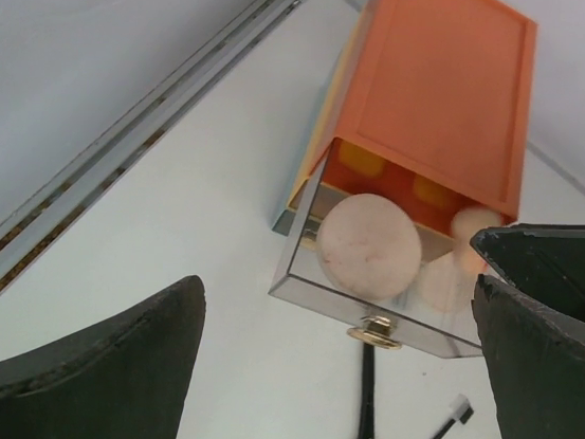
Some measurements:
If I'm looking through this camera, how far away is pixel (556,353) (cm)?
8.5cm
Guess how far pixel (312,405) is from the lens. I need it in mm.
468mm
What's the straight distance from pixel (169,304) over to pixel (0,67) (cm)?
32.8cm
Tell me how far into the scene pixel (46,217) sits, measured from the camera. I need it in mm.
497mm
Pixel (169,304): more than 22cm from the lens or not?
No
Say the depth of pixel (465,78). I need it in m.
0.380m
